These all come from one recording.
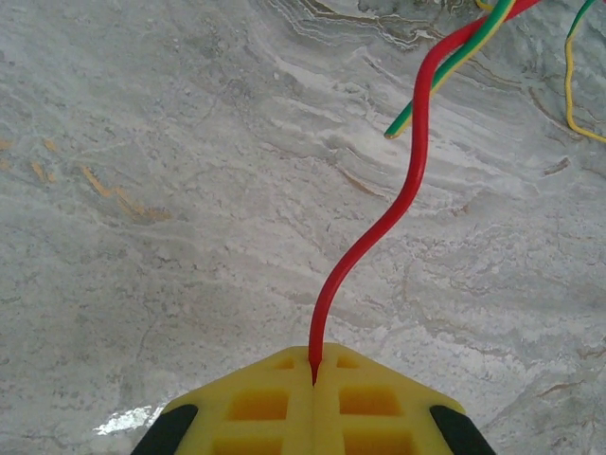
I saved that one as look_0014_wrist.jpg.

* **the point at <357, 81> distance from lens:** 6.7 in
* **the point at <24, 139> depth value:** 4.8 in
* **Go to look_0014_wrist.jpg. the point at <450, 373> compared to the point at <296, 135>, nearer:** the point at <296, 135>
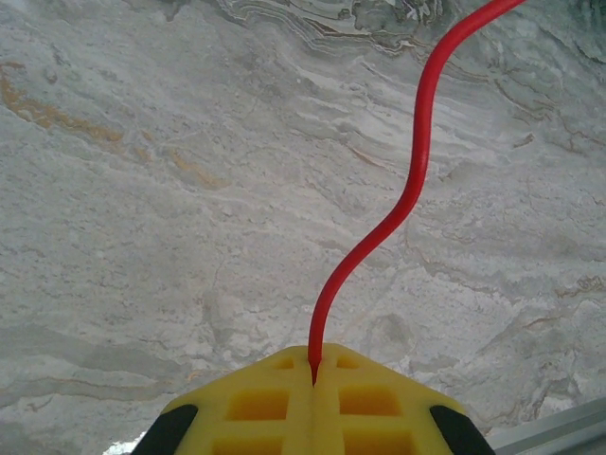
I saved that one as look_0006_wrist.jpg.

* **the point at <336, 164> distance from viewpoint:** 8.5 in
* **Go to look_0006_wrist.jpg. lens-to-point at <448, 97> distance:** 9.8 in
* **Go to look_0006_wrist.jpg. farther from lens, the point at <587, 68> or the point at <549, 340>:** the point at <587, 68>
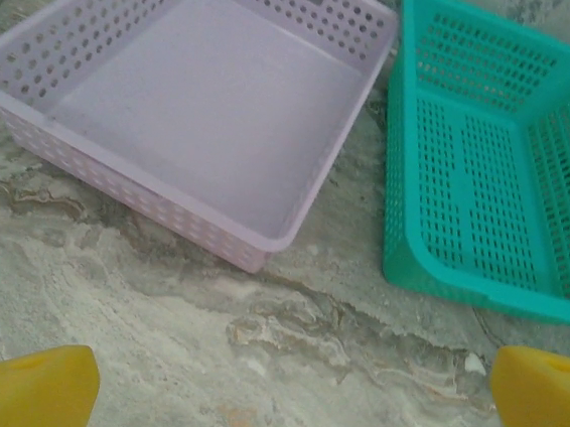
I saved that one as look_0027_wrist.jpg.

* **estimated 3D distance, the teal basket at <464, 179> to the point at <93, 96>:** 16.0 in
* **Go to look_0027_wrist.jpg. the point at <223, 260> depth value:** 13.3 in
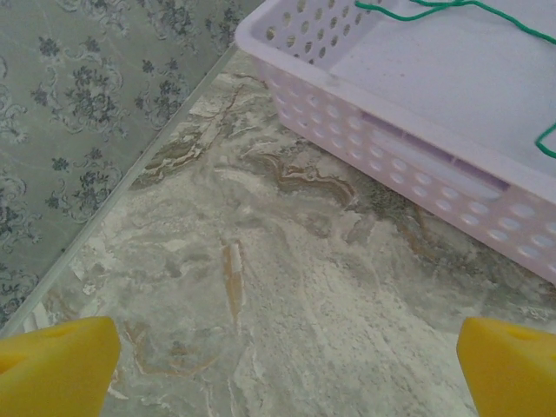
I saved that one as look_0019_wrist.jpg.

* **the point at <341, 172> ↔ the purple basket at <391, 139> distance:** 2.9 in
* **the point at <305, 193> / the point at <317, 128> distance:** 1.7 in
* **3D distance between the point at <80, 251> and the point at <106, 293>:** 1.7 in
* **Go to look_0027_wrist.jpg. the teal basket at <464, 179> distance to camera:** 18.0 in
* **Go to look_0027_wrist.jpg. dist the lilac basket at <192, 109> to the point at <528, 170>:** 16.2 in
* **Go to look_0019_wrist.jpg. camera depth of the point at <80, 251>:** 9.5 in
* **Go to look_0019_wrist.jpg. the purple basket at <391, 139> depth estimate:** 6.3 in
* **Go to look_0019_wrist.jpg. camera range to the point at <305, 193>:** 9.1 in
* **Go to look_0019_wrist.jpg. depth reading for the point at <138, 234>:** 9.5 in
